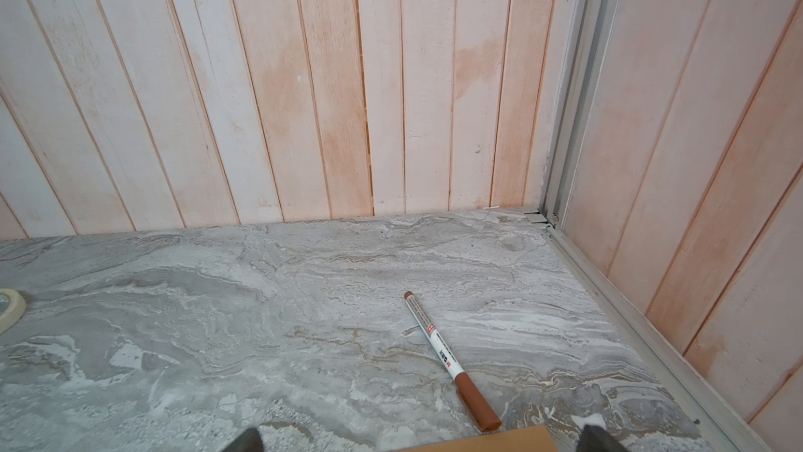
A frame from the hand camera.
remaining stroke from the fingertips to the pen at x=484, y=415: 0.088 m
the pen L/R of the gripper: right
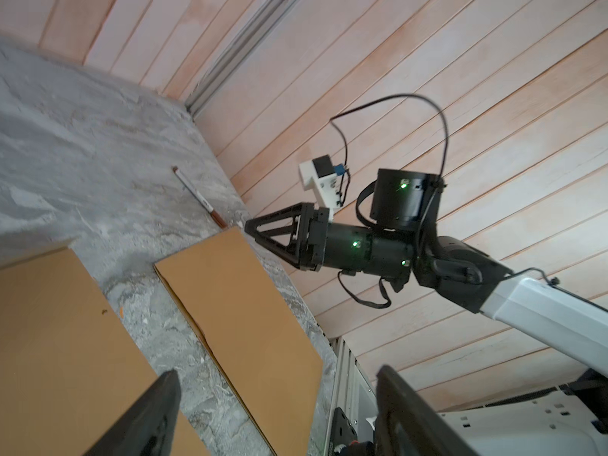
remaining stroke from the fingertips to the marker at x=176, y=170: 0.395 m
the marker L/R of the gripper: left
